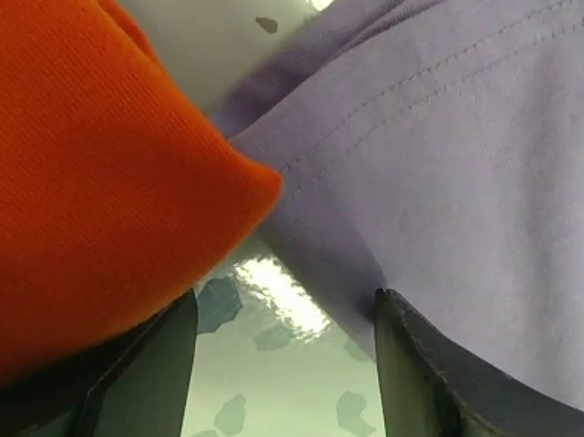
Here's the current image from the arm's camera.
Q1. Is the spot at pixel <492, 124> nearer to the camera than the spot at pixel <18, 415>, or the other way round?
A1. Closer: the spot at pixel <18, 415>

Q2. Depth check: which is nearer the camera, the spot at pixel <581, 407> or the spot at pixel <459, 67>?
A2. That's the spot at pixel <459, 67>.

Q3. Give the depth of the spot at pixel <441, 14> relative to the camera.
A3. About 130 mm.

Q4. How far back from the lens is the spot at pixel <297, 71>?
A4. 136 mm, roughly.

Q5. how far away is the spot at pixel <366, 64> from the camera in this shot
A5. 135 mm.

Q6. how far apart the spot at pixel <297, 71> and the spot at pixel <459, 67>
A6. Close to 39 mm.

